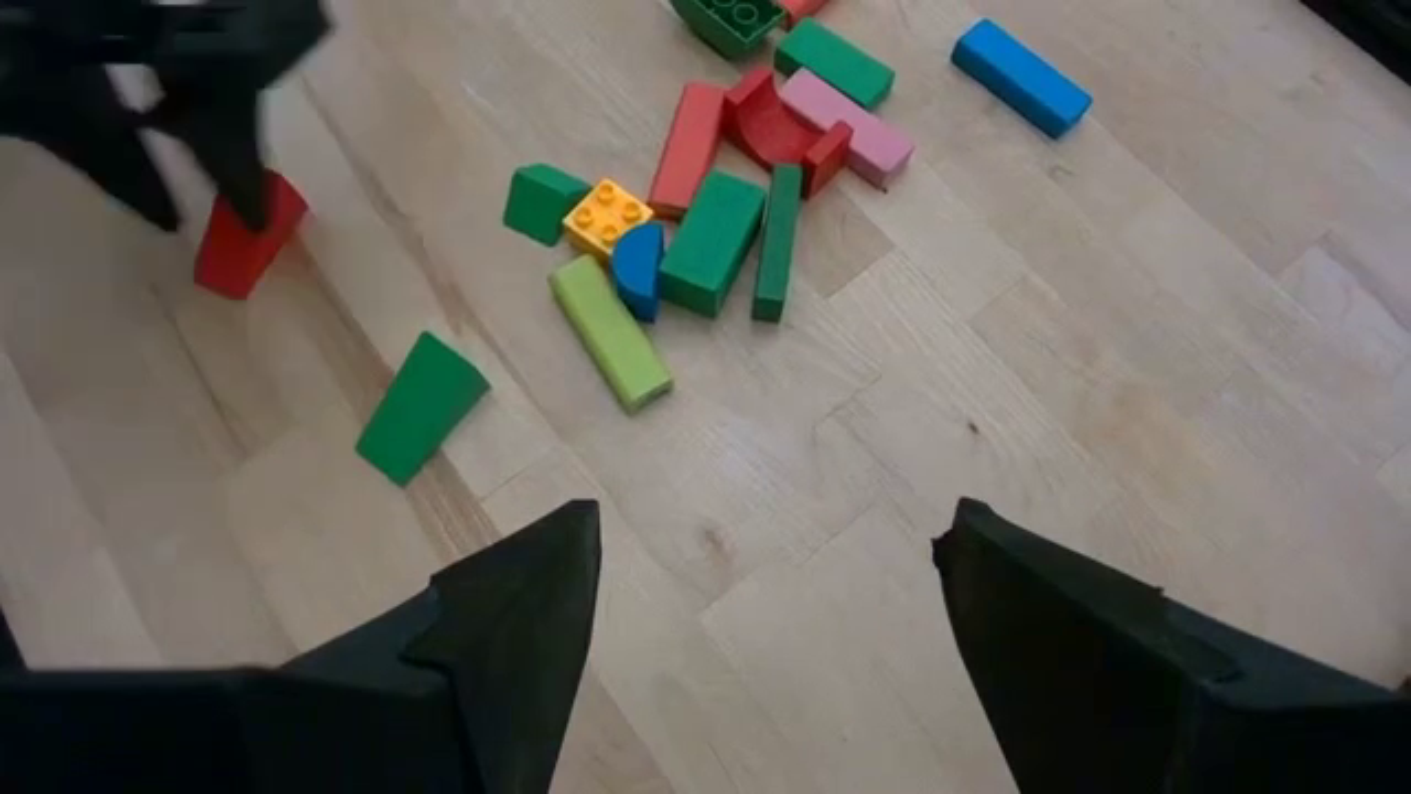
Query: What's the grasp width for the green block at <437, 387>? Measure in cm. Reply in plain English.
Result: The green block at <437, 387>: about 3.2 centimeters.
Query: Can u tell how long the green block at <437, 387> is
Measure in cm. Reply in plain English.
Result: About 6.2 centimeters, I think.
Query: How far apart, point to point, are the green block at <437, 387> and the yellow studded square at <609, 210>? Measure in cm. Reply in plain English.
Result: That's roughly 11.5 centimeters.
